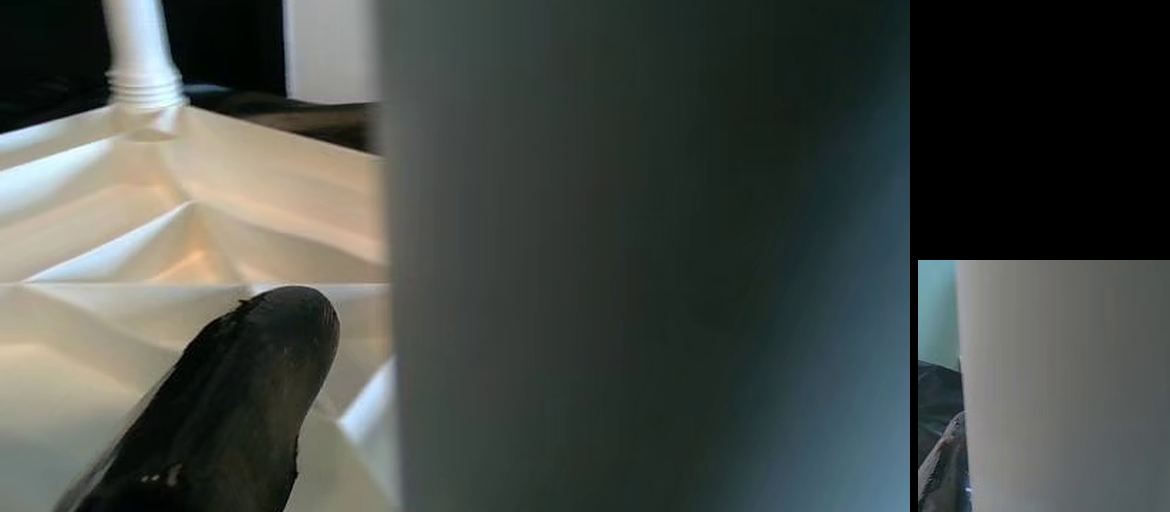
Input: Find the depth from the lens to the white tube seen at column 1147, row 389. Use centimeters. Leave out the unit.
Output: 4.6
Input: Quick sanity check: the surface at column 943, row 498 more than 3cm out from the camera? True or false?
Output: True.
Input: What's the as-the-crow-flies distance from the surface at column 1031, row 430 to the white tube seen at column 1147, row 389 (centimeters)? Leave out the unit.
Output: 1.4
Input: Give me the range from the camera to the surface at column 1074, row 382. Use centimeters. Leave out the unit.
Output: 4.7
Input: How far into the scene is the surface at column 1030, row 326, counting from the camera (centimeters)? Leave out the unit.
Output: 4.7
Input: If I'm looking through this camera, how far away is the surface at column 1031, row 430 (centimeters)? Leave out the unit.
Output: 5.1
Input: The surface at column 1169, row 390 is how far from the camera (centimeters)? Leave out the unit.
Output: 4.5
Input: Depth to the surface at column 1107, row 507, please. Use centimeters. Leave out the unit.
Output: 5.3
